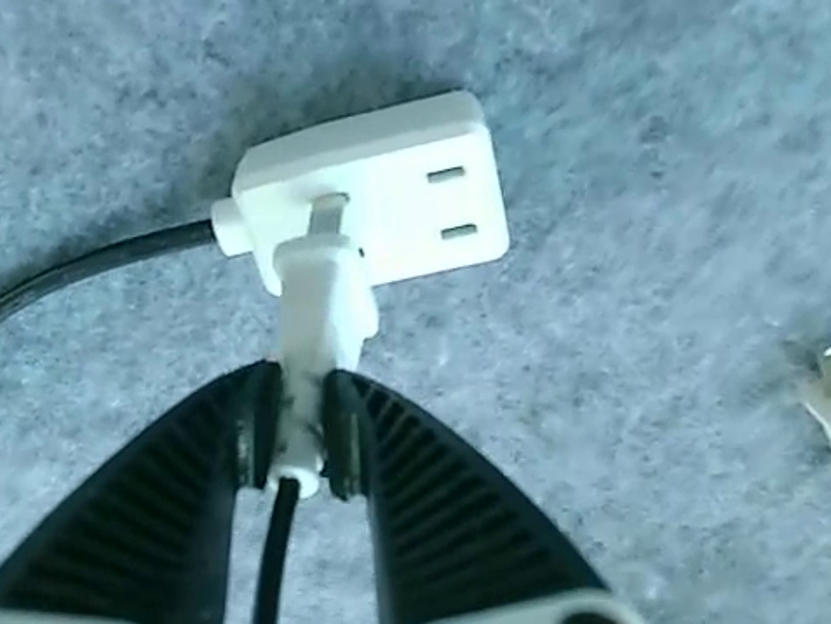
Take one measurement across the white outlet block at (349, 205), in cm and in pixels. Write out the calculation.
True size ≈ 5.2 cm
Endpoints: (218, 237), (494, 171)
Size in the image = √((494 − 218)² + (237 − 171)²) = 284 px
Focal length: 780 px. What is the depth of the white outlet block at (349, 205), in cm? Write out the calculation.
Distance = focal length × true size ÷ size in the image = 780 × 5.2 ÷ 284 = 14.3 cm
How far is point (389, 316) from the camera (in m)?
0.158
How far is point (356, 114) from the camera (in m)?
0.138
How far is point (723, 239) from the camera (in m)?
0.145
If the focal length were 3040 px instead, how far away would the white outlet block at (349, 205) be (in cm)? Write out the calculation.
Distance = focal length × true size ÷ size in the image = 3040 × 5.2 ÷ 284 = 55.7 cm
